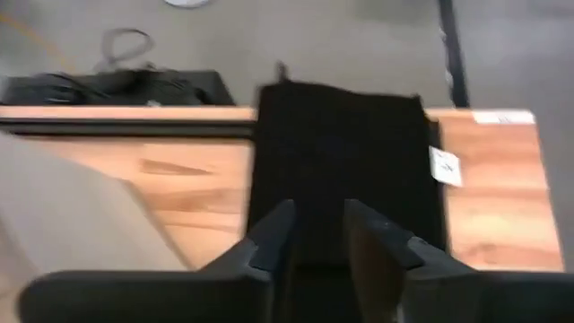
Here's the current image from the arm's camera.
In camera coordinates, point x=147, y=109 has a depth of 38.9 centimeters.
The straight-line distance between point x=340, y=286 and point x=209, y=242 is 14.9 centimeters.
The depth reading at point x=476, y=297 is 4.0 centimeters.
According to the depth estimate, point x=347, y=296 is 28.7 centimeters from the camera.
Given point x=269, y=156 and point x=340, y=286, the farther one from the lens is point x=269, y=156.
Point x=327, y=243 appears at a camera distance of 30.4 centimeters.
